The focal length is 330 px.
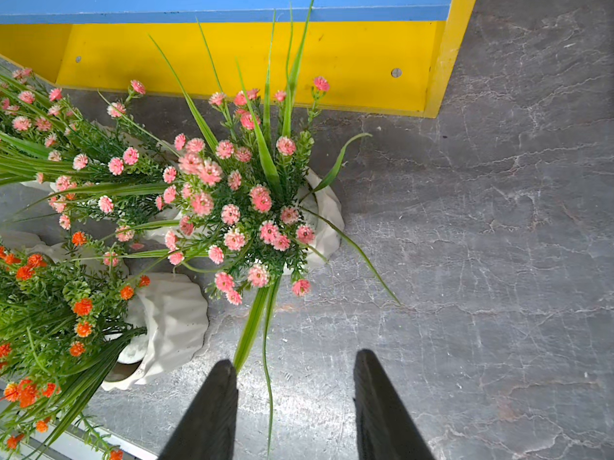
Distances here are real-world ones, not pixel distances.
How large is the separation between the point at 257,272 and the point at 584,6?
0.370m

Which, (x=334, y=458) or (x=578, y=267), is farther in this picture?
(x=334, y=458)

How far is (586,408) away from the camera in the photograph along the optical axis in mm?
270

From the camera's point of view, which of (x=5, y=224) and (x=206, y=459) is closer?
(x=206, y=459)

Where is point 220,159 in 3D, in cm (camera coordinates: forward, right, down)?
(19.0, -5.2, -4.0)

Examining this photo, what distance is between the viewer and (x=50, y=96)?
192 mm

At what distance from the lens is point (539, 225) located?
28.8 cm

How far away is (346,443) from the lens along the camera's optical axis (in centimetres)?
30.6

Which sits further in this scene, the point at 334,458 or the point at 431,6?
the point at 334,458

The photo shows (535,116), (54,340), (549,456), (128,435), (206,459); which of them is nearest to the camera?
(206,459)

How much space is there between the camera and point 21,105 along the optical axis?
0.768 ft

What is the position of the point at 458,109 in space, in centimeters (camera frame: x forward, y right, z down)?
(31.2, 14.3, -10.8)

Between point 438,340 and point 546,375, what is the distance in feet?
0.258

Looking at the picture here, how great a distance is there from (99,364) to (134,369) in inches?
2.26

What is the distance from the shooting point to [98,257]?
0.222m

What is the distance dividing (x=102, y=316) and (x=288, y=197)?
6.21 inches

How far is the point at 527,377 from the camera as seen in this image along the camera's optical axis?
0.280m

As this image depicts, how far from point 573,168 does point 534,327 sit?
12.8 centimetres

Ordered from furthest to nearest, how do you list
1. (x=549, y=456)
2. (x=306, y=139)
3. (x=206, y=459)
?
(x=549, y=456), (x=306, y=139), (x=206, y=459)

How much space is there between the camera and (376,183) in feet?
1.058

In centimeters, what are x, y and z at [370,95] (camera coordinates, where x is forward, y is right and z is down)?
(32.2, 6.3, -12.6)

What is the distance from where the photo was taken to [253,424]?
1.073ft

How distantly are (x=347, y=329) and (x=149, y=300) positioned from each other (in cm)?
17.8
